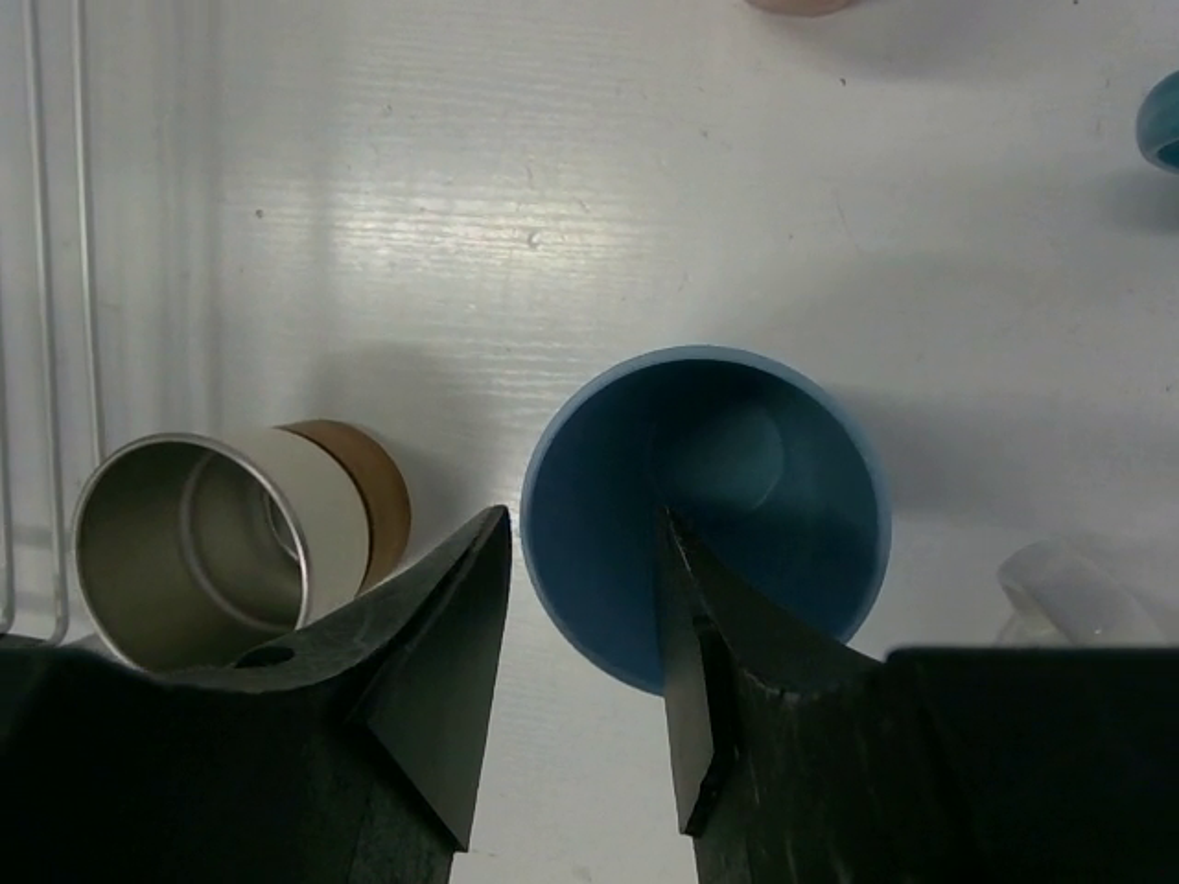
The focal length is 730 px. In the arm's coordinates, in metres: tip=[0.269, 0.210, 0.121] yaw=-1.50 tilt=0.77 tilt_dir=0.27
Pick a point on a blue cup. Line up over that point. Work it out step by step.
Blue cup: pixel (776, 477)
Where the gripper would land: (627, 478)
Error right in the picture ≈ 0.042 m
Error up in the picture ≈ -0.005 m
Picture right, in the arm's axes = (cos(yaw), sin(yaw)) = (cos(-1.50), sin(-1.50)) = (0.071, -0.997)
Picture up, in the arm's axes = (-sin(yaw), cos(yaw)) = (0.997, 0.071)
Move = error right * picture right + error up * picture up = 0.042 * (0.071, -0.997) + (-0.005) * (0.997, 0.071) = (-0.002, -0.042) m
Goal = tip + move = (0.269, 0.210) + (-0.002, -0.042) = (0.267, 0.168) m
Distance to move = sqrt((-0.002)^2 + (-0.042)^2) = 0.042 m
Lined up already (within 0.02 m)? 0.042 >= 0.02, so no
